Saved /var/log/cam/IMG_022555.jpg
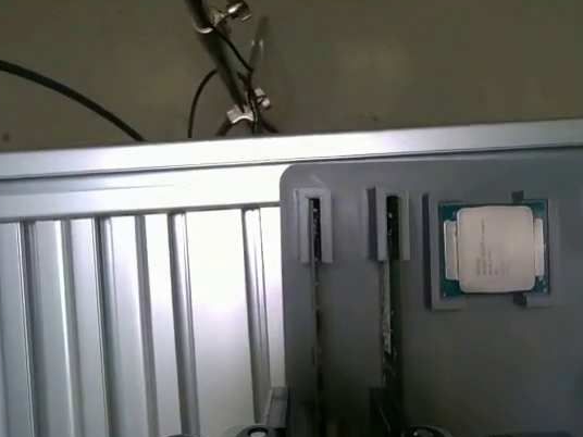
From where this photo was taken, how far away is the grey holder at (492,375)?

8.5 inches

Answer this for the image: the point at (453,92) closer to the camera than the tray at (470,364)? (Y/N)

N

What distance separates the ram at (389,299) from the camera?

8.0 inches

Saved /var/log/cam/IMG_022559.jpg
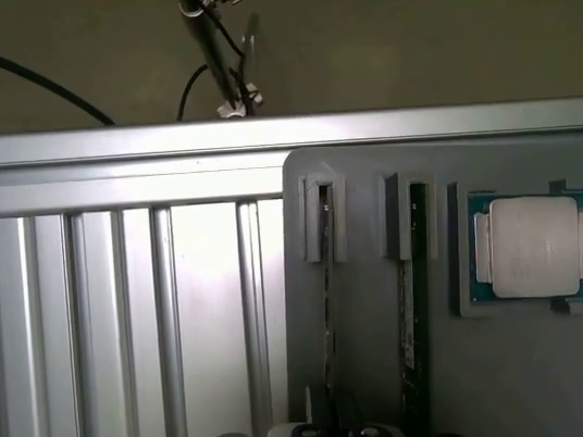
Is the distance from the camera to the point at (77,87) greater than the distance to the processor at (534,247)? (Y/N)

Y

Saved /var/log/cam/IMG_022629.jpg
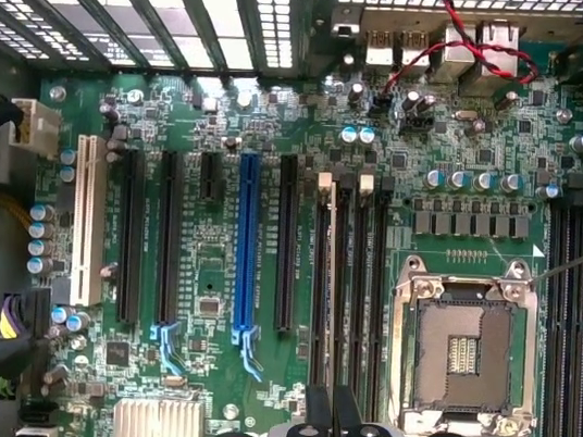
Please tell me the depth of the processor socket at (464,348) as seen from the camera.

8.7 inches

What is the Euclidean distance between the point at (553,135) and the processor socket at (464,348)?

4.9 inches

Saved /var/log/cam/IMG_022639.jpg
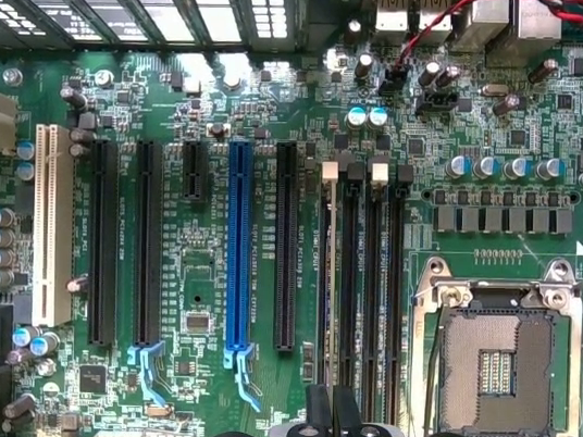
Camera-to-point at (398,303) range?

7.5 inches

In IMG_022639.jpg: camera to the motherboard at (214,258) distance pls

7.6 inches

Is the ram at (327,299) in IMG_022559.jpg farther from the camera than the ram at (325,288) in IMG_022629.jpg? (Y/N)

N

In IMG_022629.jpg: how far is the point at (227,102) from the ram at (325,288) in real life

4.4 inches

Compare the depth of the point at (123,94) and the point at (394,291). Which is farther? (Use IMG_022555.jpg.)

the point at (123,94)

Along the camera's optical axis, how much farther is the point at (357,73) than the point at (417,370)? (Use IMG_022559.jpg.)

35.4 inches

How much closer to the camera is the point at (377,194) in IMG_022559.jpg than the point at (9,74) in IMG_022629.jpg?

1.2 inches

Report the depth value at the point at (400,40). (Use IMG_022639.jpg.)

7.5 inches

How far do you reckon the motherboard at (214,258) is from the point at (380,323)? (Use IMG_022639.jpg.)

3.1 inches

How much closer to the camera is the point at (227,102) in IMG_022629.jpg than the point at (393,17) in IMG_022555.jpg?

34.4 inches

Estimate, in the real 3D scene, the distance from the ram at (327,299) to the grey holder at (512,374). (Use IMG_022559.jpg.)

3.6 inches

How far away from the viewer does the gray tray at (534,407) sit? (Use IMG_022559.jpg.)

7.3 inches

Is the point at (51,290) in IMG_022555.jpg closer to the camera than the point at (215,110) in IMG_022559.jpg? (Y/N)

Y

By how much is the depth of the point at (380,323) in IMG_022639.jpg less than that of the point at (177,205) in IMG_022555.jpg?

1.6 inches

